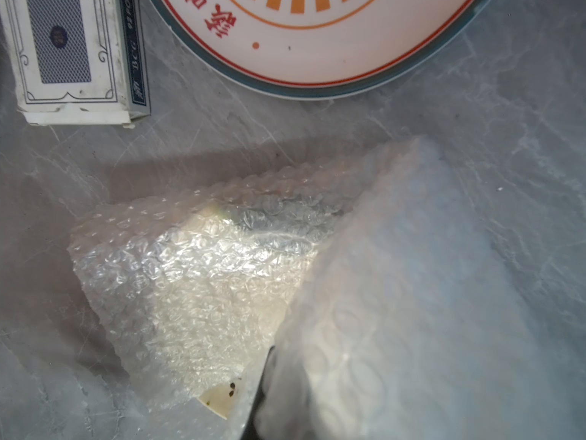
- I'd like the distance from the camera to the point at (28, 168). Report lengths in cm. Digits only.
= 16.2
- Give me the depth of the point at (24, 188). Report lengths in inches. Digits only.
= 6.5
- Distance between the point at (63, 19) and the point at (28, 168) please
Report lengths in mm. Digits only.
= 95
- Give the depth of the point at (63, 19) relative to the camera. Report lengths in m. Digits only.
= 0.121
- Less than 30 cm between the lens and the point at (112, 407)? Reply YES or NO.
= YES
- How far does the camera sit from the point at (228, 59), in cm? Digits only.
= 12.2
